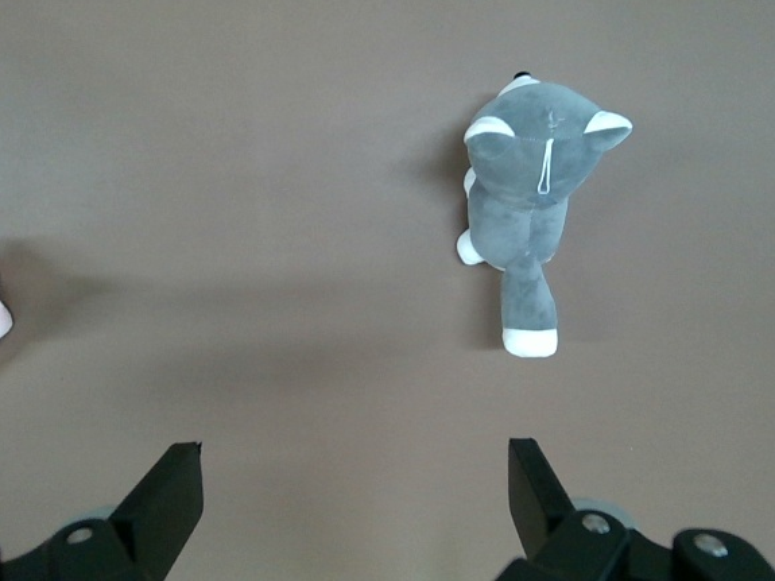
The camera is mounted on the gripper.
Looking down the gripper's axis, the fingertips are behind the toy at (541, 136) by 11.3 inches.
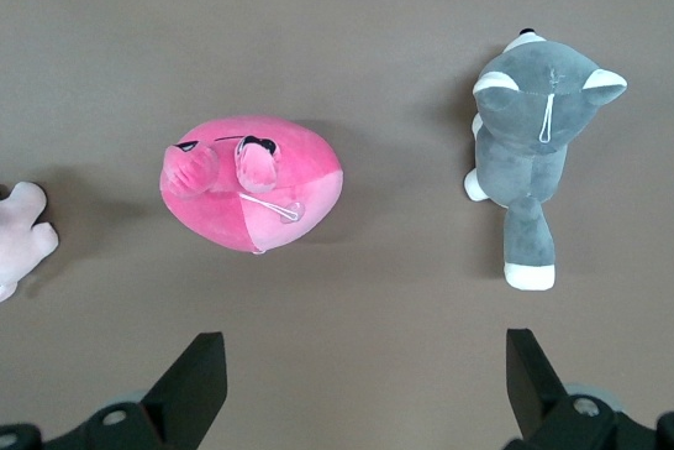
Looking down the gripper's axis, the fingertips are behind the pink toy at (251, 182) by 9.8 inches.
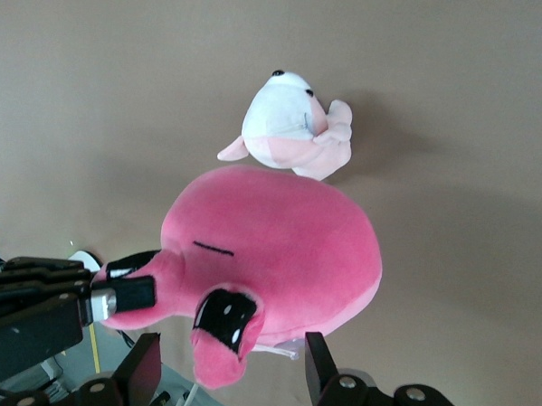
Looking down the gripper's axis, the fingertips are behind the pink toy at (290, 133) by 9.6 inches.
